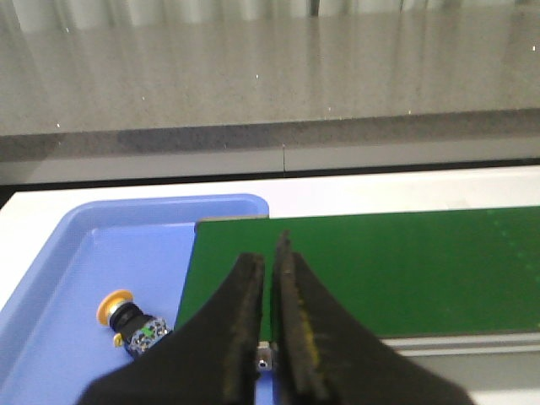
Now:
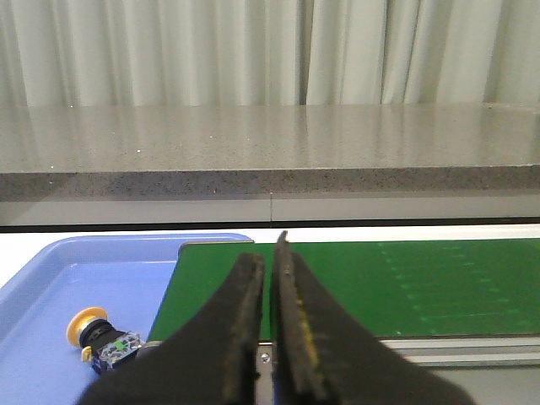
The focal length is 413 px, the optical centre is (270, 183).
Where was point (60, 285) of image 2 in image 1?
[85, 253]
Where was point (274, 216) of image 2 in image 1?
[288, 166]
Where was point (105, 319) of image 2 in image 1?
[131, 302]
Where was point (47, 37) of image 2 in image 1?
out of view
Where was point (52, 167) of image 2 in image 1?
[58, 126]
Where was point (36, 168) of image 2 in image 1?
[42, 127]
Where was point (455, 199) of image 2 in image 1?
[475, 143]
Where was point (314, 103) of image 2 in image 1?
[327, 12]
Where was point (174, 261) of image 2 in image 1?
[191, 223]
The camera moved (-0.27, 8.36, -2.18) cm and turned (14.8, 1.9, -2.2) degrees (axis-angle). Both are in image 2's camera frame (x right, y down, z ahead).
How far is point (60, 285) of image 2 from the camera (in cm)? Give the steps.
Same point in image 1: (85, 253)
Lens distortion: small
Without the rotation = (85, 253) rotated by (-14.8, -1.9, 2.2) degrees = (47, 364)
Shift in y = 364 − 285 = 79 px
Pixels from centre = 364 − 183 = 181 px
Depth = (focal length × move down − pixels from centre × move ahead) / shift = (413 × 8.36 − 181 × (-2.18)) / 79 = (3452.68 − (-394.58)) / 79 = 3847.26 / 79 = 48.7 cm
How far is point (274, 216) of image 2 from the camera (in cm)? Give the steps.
Same point in image 1: (288, 166)
Lens distortion: small
Without the rotation = (288, 166) rotated by (-14.8, -1.9, 2.2) degrees = (273, 275)
Shift in y = 275 − 216 = 59 px
Pixels from centre = 275 − 183 = 92 px
Depth = (focal length × move down − pixels from centre × move ahead) / shift = (413 × 8.36 − 92 × (-2.18)) / 59 = (3452.68 − (-200.56)) / 59 = 3653.24 / 59 = 61.9 cm
